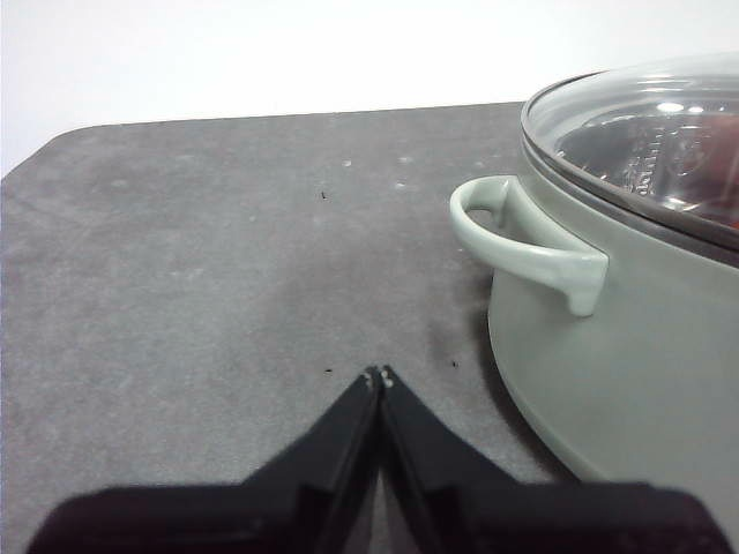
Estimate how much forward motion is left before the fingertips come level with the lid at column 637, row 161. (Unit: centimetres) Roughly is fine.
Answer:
19 cm
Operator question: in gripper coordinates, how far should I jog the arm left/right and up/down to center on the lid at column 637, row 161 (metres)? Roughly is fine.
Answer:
Right 0.15 m / up 0.03 m
